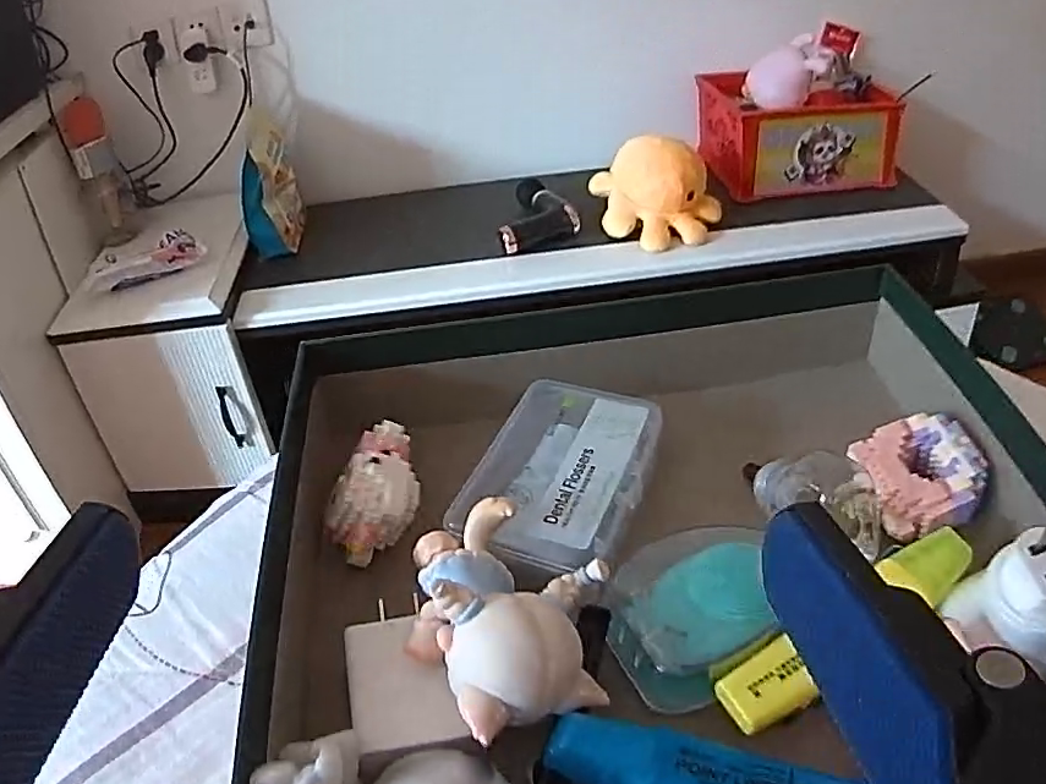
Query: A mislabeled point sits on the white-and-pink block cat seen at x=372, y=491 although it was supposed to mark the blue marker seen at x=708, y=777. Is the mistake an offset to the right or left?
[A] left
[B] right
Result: A
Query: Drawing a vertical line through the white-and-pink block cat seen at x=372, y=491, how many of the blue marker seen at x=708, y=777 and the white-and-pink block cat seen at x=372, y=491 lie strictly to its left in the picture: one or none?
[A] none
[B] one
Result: A
